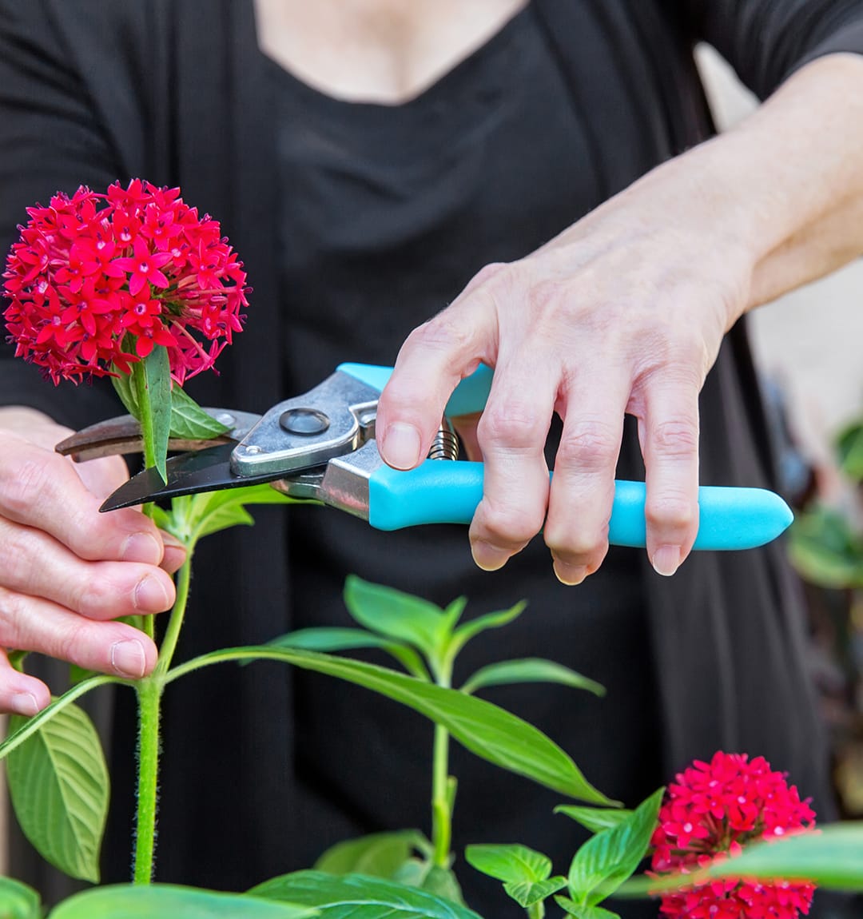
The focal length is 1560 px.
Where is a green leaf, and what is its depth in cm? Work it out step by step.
Pixel: (444, 711)
Opposite edges: (183, 663), (610, 803)
Apparent size = sqrt((610 - 183)^2 + (803 - 663)^2) = 449 px
Real size ≈ 11.9 cm
Depth = focal length * real size / apparent size = 1560 * 11.9 / 449 = 41.3 cm
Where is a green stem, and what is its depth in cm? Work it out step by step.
Pixel: (441, 782)
Opposite edges: (441, 867), (445, 659)
Apparent size = sqrt((445 - 441)^2 + (867 - 659)^2) = 208 px
Real size ≈ 6.6 cm
Depth = focal length * real size / apparent size = 1560 * 6.6 / 208 = 49.5 cm
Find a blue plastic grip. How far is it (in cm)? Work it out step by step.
Pixel: (626, 515)
Opposite edges: (368, 492), (791, 519)
Apparent size = sqrt((791 - 368)^2 + (519 - 492)^2) = 424 px
Real size ≈ 11.2 cm
Depth = focal length * real size / apparent size = 1560 * 11.2 / 424 = 41.2 cm
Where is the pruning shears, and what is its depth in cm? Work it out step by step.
Pixel: (360, 474)
Opposite edges: (57, 447), (790, 513)
Apparent size = sqrt((790 - 57)^2 + (513 - 447)^2) = 736 px
Real size ≈ 20.3 cm
Depth = focal length * real size / apparent size = 1560 * 20.3 / 736 = 43.0 cm
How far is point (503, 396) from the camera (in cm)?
39.9
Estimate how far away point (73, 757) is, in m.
0.441
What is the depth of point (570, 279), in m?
0.426
